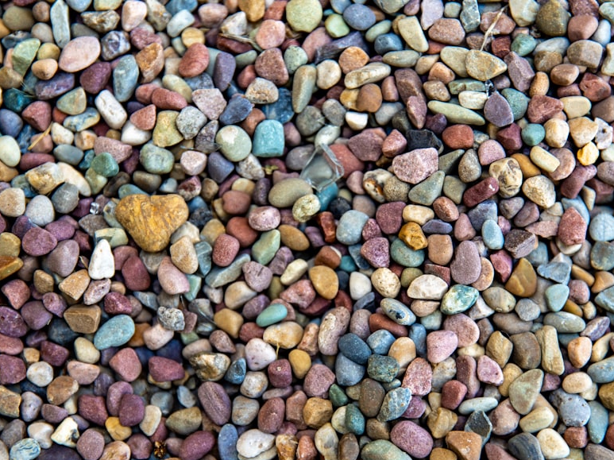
[request] the large yellow stone at (152, 218) broader than 7 cm
True or false?
[reply] False
[request] Estimate the distance from the camera to the large yellow stone at (152, 218). Tell me briefly.
[reply] Looks like 41.8 cm.
